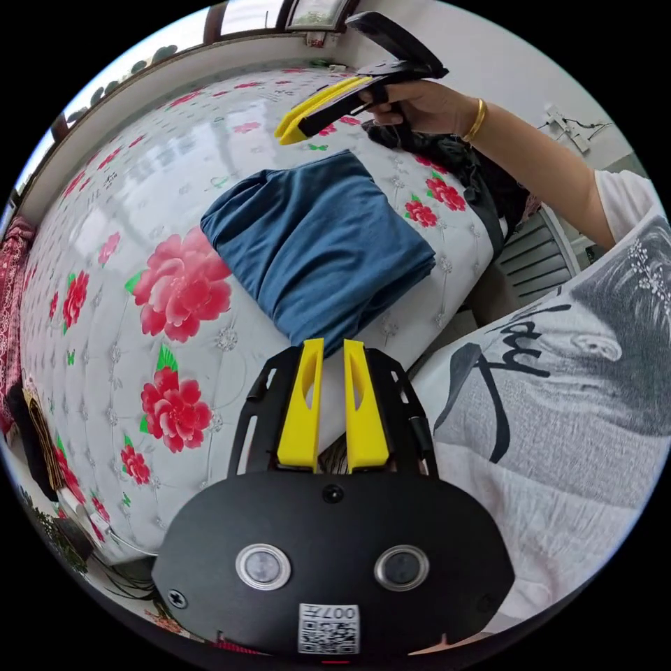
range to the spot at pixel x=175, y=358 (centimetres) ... 24.9
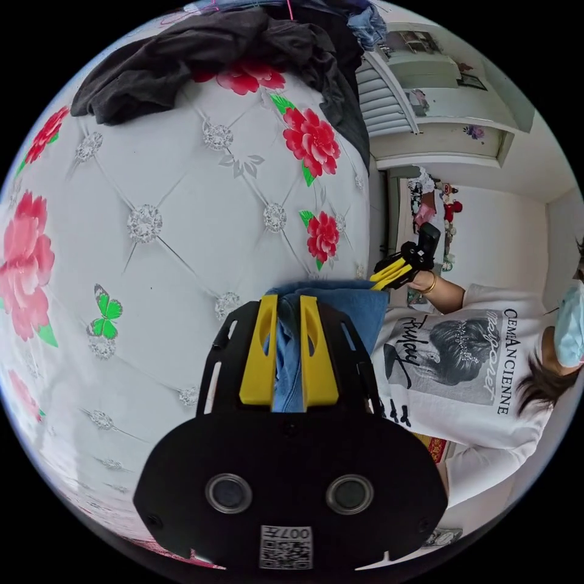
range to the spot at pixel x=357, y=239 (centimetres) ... 33.5
